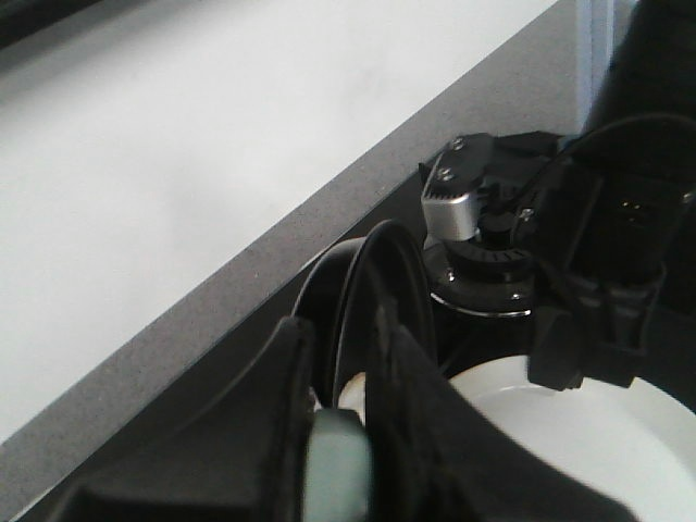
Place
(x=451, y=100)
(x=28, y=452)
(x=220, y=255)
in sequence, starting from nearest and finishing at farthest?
(x=28, y=452)
(x=220, y=255)
(x=451, y=100)

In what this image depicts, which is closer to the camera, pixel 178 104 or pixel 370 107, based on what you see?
pixel 178 104

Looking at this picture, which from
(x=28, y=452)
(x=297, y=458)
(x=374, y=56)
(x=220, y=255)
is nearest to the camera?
(x=297, y=458)

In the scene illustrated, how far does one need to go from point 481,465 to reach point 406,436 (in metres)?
0.021

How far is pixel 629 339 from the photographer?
8.89 inches

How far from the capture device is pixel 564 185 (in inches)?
9.76

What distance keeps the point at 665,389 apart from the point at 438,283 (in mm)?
194

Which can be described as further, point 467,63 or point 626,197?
point 467,63

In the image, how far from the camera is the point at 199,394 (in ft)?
1.630

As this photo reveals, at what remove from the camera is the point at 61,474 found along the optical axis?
0.474m

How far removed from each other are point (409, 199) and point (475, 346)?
0.759 ft

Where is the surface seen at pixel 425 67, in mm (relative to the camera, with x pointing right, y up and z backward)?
(111, 243, -771)

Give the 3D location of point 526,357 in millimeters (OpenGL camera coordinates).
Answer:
(107, -72, -322)

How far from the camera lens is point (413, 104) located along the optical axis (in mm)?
780

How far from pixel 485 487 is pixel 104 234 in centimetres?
53.4

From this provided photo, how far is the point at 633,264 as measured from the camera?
0.809ft

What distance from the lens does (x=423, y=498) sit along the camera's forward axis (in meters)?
0.069

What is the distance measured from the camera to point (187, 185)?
57.1cm

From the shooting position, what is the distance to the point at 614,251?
24.7 cm

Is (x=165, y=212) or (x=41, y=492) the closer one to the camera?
(x=41, y=492)

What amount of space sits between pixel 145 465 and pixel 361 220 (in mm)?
572

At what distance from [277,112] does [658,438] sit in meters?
0.483

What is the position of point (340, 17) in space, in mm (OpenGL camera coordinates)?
(-10, 260, -637)
